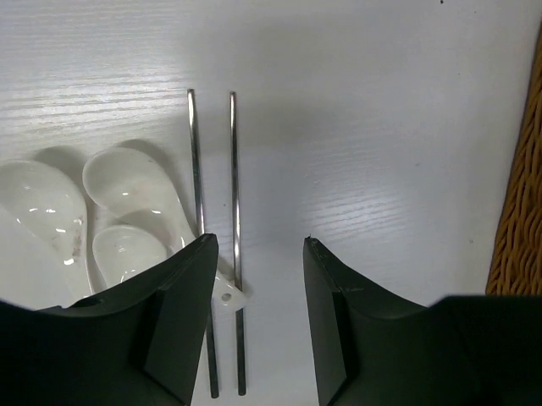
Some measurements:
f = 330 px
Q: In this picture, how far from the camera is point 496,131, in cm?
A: Maybe 23.1 centimeters.
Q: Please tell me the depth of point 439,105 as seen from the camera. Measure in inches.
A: That's 8.6 inches.
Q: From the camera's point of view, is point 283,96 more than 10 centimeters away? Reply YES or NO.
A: YES
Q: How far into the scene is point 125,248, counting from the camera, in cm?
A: Depth: 19.9 centimeters.
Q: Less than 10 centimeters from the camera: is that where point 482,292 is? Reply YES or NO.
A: NO
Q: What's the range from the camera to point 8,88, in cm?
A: Maybe 17.3 centimeters.
